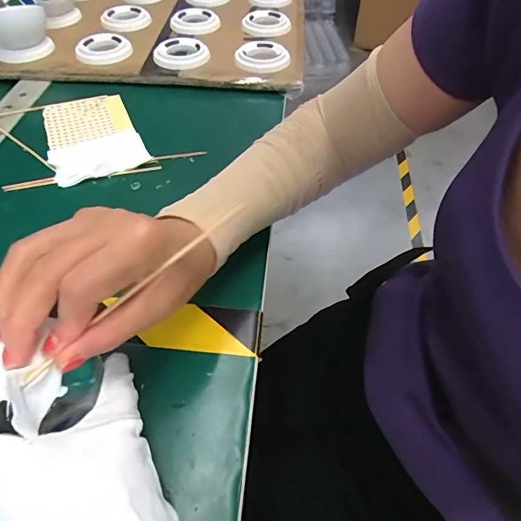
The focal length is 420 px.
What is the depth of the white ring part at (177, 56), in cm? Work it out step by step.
Endpoints: (152, 53), (210, 53)
True size ≈ 7.6 cm
Size in the image = 210 − 152 = 58 px
Depth = focal length × true size / size in the image = 420 × 7.6 / 58 = 55.0 cm
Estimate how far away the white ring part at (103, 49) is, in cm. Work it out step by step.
Endpoints: (75, 53), (131, 45)
True size ≈ 7.6 cm
Size in the image = √((131 − 75)² + (53 − 45)²) = 57 px
Depth = focal length × true size / size in the image = 420 × 7.6 / 57 = 56.0 cm
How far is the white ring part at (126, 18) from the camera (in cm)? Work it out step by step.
Endpoints: (101, 22), (150, 14)
True size ≈ 7.4 cm
Size in the image = √((150 − 101)² + (22 − 14)²) = 50 px
Depth = focal length × true size / size in the image = 420 × 7.4 / 50 = 62.2 cm
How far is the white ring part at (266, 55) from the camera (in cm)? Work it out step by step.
Endpoints: (234, 57), (290, 57)
True size ≈ 7.3 cm
Size in the image = 290 − 234 = 56 px
Depth = focal length × true size / size in the image = 420 × 7.3 / 56 = 54.8 cm
